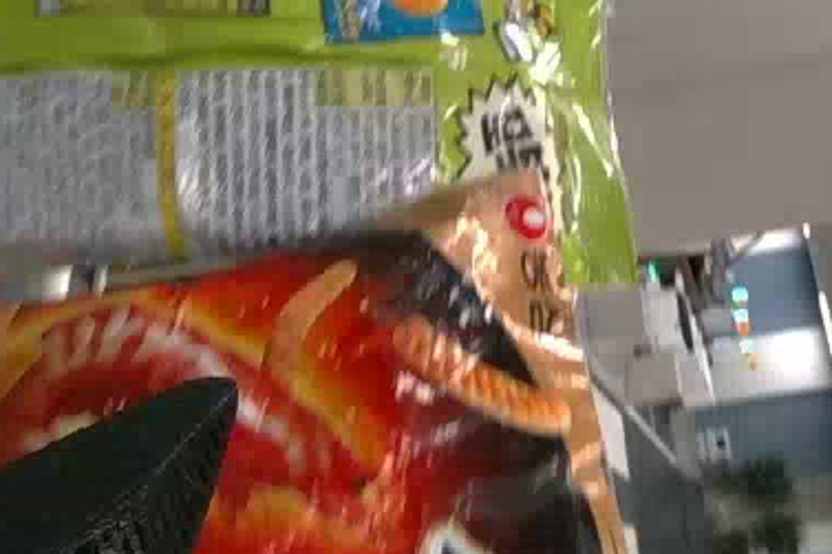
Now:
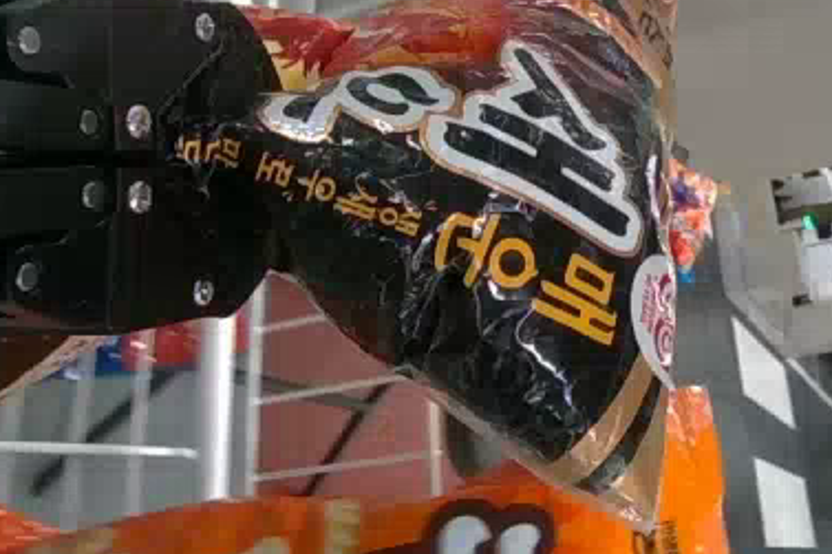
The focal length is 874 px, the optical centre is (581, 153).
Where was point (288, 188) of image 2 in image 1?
moved
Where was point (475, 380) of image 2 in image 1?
moved
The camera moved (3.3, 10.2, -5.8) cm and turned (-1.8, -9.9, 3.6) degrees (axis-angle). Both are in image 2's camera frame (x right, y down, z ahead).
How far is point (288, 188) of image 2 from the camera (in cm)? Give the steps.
Same point in image 1: it moved, so can't triangulate
Depth by eye ≈ 14.4 cm
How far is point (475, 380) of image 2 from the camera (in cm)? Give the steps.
Same point in image 1: it moved, so can't triangulate
Depth by eye ≈ 14.3 cm
